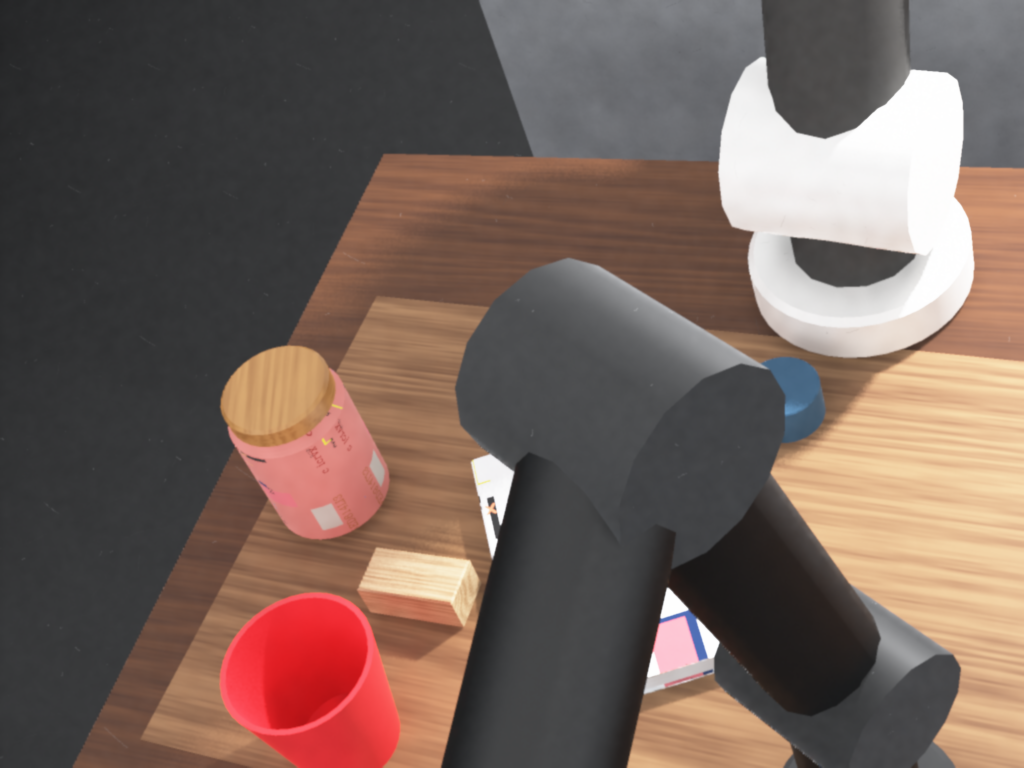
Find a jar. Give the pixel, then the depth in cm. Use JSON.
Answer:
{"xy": [305, 442], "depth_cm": 94.6}

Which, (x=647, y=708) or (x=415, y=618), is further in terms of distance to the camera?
(x=415, y=618)

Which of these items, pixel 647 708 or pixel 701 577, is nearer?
pixel 701 577

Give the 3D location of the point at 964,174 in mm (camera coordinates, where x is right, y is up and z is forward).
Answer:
(289, 134, 1066)

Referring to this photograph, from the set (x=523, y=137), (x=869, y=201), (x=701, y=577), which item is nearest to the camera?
(x=701, y=577)

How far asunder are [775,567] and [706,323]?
19.39 inches

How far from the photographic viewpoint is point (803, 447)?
962 millimetres

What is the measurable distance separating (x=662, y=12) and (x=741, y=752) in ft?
2.271

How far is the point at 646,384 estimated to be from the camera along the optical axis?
0.467m

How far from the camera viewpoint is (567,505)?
478mm

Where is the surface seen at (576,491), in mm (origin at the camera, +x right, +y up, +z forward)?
(18, -31, 478)

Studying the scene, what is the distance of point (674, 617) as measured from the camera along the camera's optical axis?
2.930 feet

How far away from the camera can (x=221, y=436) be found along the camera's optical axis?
2.216m

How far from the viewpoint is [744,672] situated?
2.243 ft

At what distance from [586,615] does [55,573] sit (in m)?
1.783

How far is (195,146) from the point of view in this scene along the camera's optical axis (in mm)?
2647

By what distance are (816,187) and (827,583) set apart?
1.202ft

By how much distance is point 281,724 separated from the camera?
90.4 cm

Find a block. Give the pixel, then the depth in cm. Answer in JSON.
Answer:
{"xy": [419, 586], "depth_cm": 94.0}
